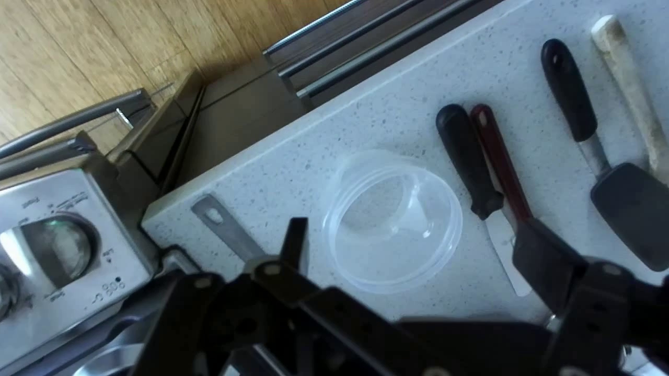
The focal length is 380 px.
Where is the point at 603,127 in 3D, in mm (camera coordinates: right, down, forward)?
(284, -66, 408)

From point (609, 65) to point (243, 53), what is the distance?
0.95 meters

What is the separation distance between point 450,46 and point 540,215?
23.0cm

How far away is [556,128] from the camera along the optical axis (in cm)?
39.2

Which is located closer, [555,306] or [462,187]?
[555,306]

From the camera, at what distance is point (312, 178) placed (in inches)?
13.54

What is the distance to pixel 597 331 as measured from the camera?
0.08 meters

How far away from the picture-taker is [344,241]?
0.38 m

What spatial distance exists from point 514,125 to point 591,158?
114 mm

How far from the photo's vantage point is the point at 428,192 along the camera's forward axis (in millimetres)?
341

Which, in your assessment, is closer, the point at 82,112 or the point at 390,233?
the point at 390,233

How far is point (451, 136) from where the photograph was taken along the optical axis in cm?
34.4

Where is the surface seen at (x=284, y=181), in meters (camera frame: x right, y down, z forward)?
(-0.047, -0.007, 0.338)

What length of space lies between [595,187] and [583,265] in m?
0.38

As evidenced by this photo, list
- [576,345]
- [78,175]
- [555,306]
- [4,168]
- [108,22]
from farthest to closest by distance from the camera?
[108,22] → [4,168] → [78,175] → [555,306] → [576,345]

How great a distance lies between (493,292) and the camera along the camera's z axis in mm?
466

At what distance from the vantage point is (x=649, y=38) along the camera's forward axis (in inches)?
14.87

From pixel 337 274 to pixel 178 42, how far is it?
36.87 inches

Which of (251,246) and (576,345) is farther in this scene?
(251,246)

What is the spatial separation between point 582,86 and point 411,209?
0.646 ft

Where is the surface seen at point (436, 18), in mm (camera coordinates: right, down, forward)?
(100, -174, 390)

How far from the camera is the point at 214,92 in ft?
2.84

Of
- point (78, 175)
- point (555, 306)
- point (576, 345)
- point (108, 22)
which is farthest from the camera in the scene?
point (108, 22)
